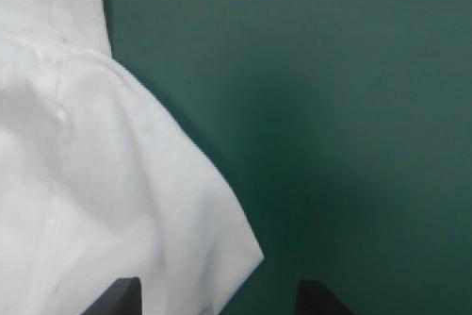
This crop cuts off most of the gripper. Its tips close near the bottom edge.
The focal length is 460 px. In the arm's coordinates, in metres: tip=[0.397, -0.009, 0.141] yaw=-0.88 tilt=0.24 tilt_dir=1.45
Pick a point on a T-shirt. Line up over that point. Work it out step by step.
T-shirt: at (26, 174)
Going straight down, the gripper lands at: (241, 245)
Offset right in the image ≈ -0.087 m
Offset up in the image ≈ 0.023 m
Image right, in the arm's axes = (cos(yaw), sin(yaw)) = (cos(-0.88), sin(-0.88)) = (0.637, -0.771)
Image up, in the arm's axes = (-sin(yaw), cos(yaw)) = (0.771, 0.637)
Move = offset right × image right + offset up × image up = -0.087 × (0.637, -0.771) + 0.023 × (0.771, 0.637) = (-0.038, 0.082) m
Target = tip + move = (0.397, -0.009) + (-0.038, 0.082) = (0.359, 0.073) m
Length of the move = √((-0.038)² + 0.082²) = 0.090 m
Lined up before moving (within 0.02 m)? 0.090 ≥ 0.02, so no
